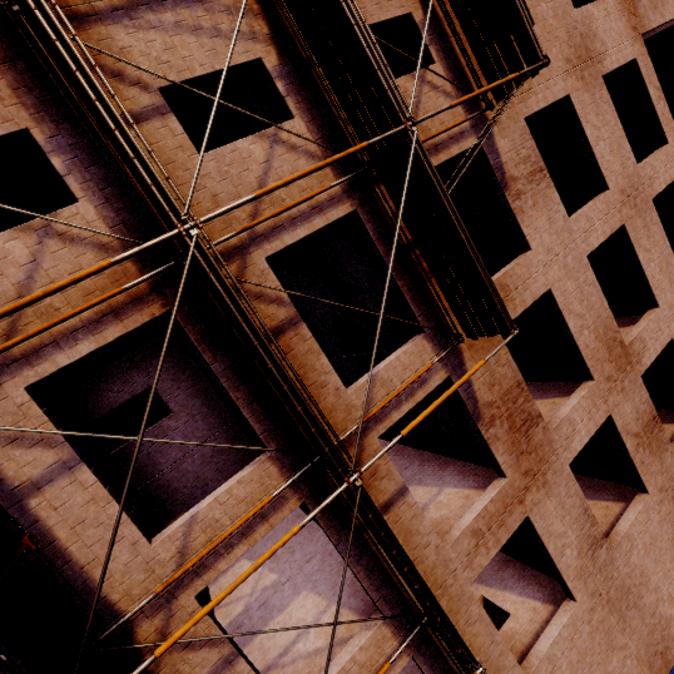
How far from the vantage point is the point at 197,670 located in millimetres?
6156

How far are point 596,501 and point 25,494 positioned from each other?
576 inches

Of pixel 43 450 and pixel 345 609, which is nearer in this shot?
pixel 43 450

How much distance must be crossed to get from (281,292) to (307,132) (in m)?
3.17

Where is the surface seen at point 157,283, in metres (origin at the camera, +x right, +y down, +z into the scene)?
(-2.83, -0.83, 6.52)

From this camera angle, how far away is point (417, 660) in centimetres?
766

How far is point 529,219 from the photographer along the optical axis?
10.1 metres

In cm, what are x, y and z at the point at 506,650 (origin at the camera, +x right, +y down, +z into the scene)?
(381, 704, 854)

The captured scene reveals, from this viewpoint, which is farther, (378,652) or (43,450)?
(378,652)

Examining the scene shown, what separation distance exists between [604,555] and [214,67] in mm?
14214

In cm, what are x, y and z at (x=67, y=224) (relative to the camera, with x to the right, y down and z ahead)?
(-383, -158, 597)

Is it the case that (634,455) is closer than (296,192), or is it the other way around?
(296,192)

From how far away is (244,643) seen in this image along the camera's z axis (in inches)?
378

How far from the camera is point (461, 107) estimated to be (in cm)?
949

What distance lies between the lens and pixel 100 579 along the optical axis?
14.2 ft

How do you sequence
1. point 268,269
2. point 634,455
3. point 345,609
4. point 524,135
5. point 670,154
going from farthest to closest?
point 670,154
point 634,455
point 524,135
point 345,609
point 268,269

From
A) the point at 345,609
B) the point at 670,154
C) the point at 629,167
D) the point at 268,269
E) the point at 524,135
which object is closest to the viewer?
the point at 268,269

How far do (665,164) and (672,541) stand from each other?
1189 centimetres

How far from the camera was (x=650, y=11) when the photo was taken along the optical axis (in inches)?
523

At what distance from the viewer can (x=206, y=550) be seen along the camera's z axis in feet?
20.2

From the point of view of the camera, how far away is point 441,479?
36.5 feet

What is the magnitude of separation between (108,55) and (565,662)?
50.6ft

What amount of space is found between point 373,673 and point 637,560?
8384 millimetres
